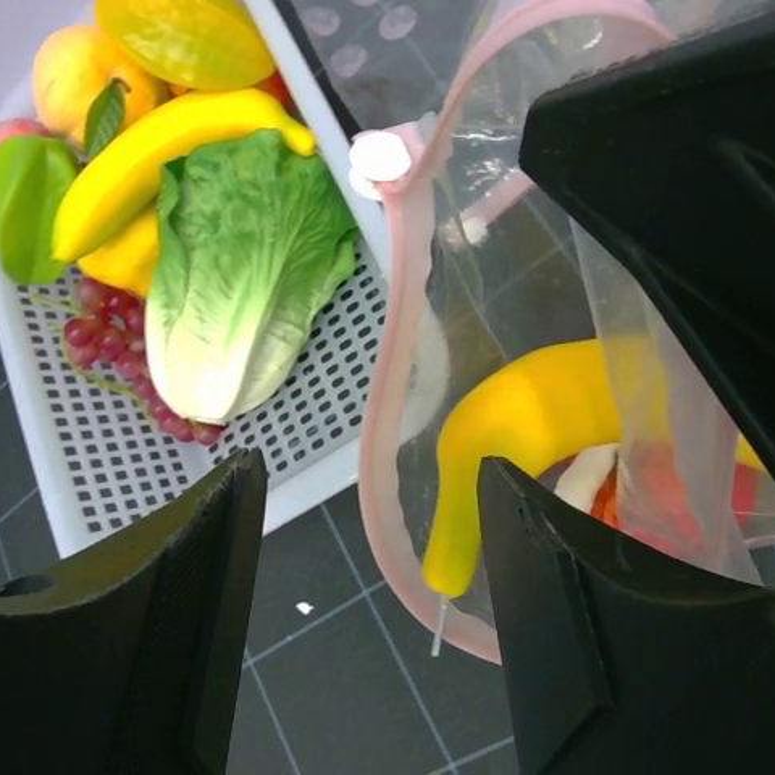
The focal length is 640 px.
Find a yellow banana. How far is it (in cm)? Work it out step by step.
Pixel: (117, 184)
Edges: (59, 208), (283, 108)
Size in the image = sqrt((283 - 59)^2 + (208 - 108)^2) = 245 px
True size: about 14.1 cm
Depth = focal length * true size / size in the image = 640 * 14.1 / 245 = 36.8 cm
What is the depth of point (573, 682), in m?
0.078
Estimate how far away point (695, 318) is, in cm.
8.6
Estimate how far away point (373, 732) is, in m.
0.385
